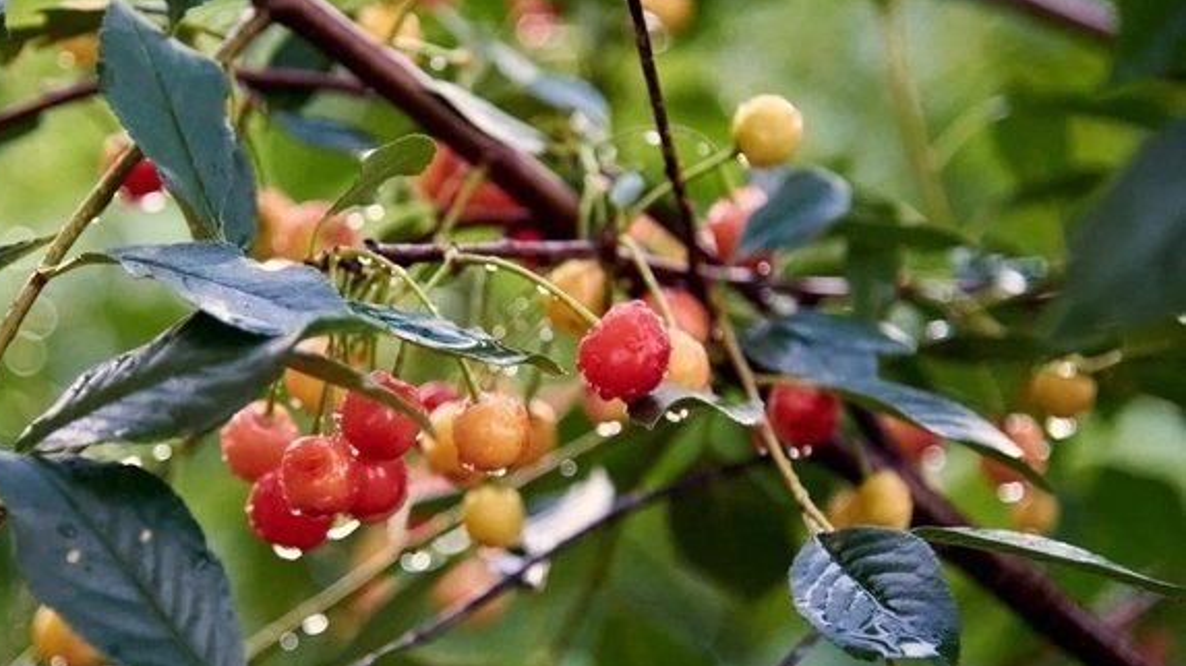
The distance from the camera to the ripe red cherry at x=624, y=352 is 49.7cm.
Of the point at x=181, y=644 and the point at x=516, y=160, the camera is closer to the point at x=181, y=644.
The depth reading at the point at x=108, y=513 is 43.9cm.
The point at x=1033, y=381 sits 63.4cm from the camera.
